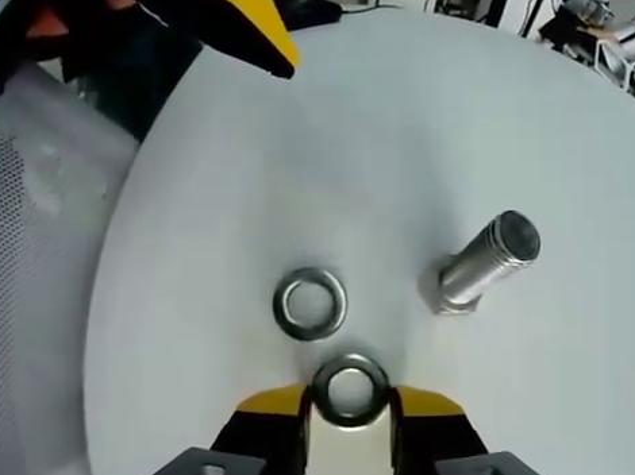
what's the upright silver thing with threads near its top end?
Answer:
It's a metal bolt standing on its head.
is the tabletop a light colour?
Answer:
Yes, the tabletop is a pale grey-white.
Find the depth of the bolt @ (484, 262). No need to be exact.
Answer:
83 mm
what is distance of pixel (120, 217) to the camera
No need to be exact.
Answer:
172 mm
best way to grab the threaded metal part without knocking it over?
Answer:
Grip the shaft gently from both sides.
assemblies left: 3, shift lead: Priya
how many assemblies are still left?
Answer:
There are 3 assemblies left.
